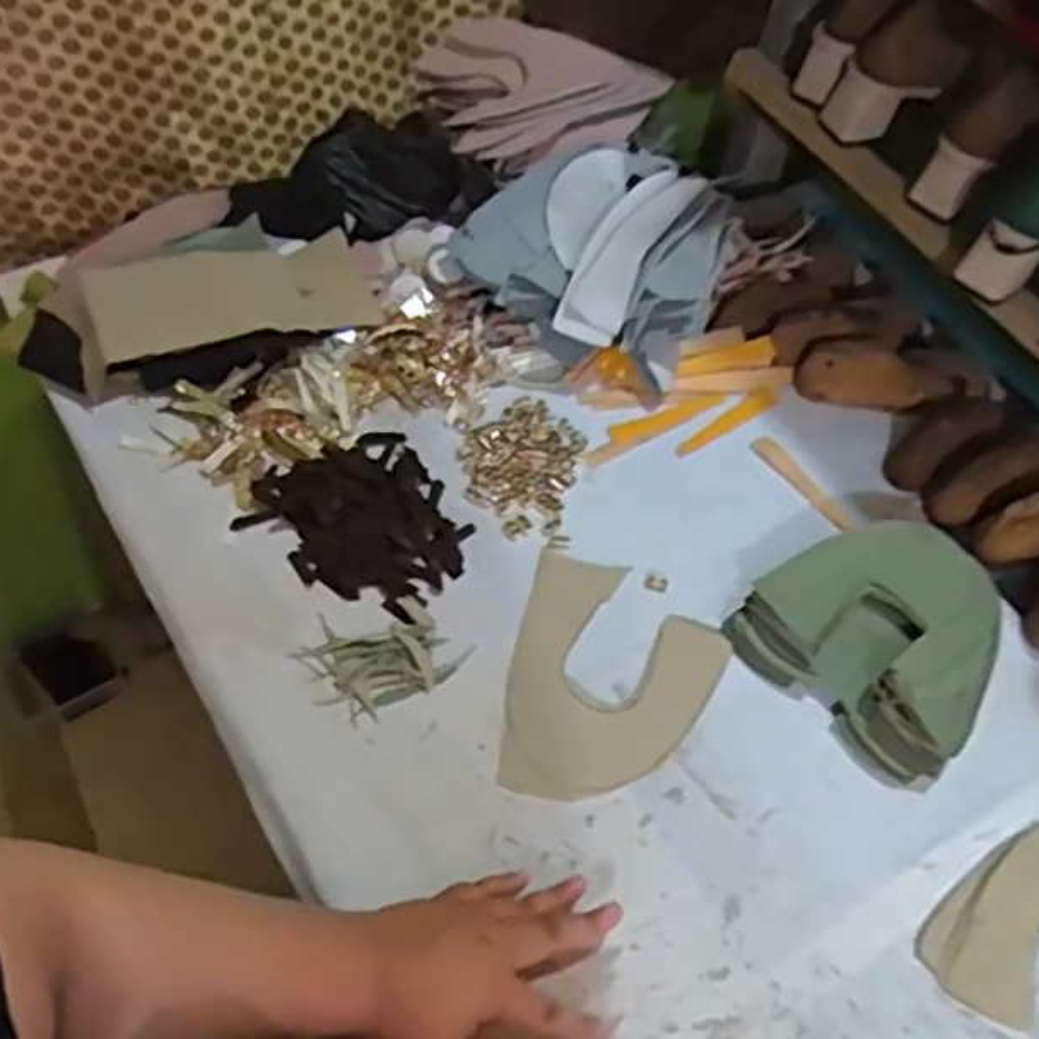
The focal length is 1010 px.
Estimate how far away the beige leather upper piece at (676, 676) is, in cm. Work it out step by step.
Edge pixels: (626, 568), (562, 800)
Actual size: about 17.7 cm
Size in pixels = sqrt((626 - 562)^2 + (800 - 568)^2) = 241 px
Depth = focal length * actual size / size in pixels = 1010 * 17.7 / 241 = 74.2 cm
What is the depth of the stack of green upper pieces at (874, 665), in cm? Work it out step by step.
Edge pixels: (763, 574), (965, 746)
Actual size: about 19.8 cm
Size in pixels = sqrt((965 - 763)^2 + (746 - 574)^2) = 265 px
Depth = focal length * actual size / size in pixels = 1010 * 19.8 / 265 = 75.5 cm
